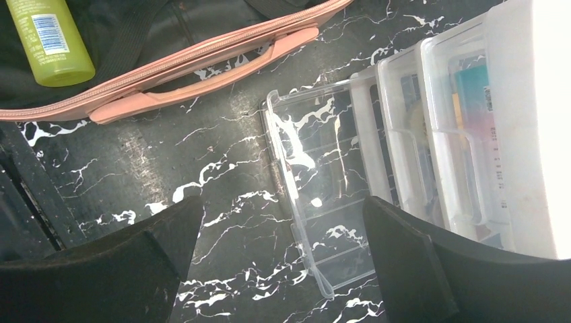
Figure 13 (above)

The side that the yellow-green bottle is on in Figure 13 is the left.
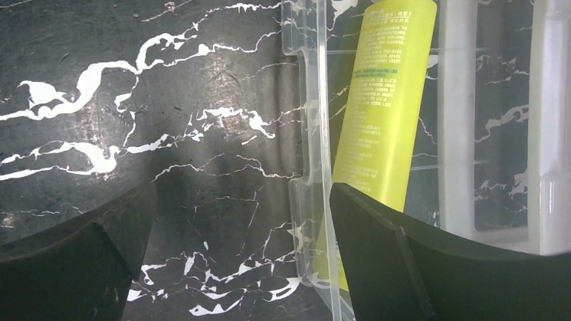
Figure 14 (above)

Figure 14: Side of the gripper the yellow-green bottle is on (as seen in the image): right
